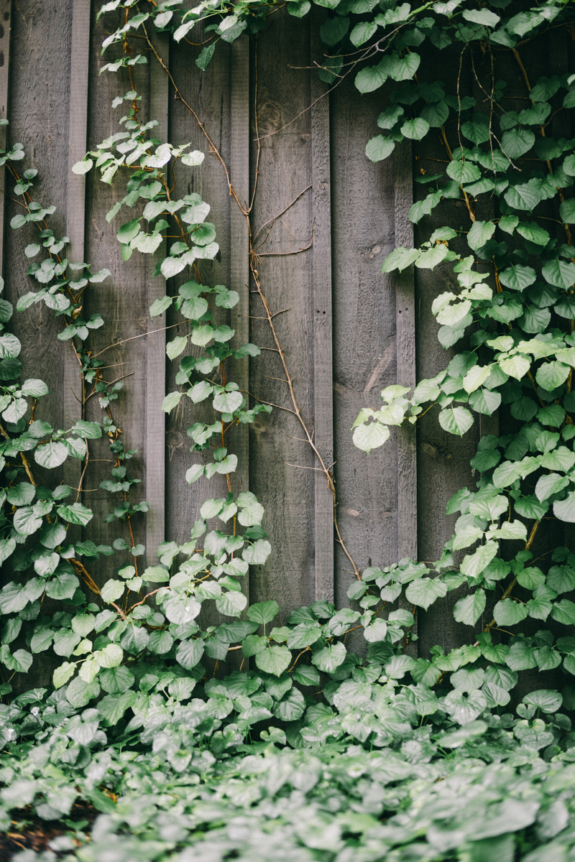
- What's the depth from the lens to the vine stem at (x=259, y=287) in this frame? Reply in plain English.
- It's 1.39 m away.
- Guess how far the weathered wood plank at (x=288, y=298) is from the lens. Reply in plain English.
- Estimated at 1.40 m.
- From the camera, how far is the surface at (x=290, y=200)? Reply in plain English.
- Close to 1.40 m.
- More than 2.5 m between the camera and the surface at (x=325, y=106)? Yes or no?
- No
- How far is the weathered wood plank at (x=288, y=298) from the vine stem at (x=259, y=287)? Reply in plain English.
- Estimated: 0.07 m.
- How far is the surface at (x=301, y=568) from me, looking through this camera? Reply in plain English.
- Close to 1.38 m.
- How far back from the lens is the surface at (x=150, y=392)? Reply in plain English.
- Its depth is about 1.38 m.
